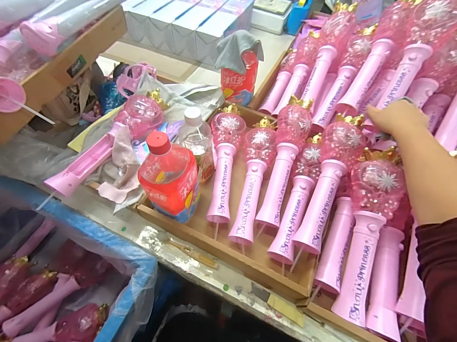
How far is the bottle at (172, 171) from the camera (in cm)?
37.5
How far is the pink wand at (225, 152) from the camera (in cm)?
50.2
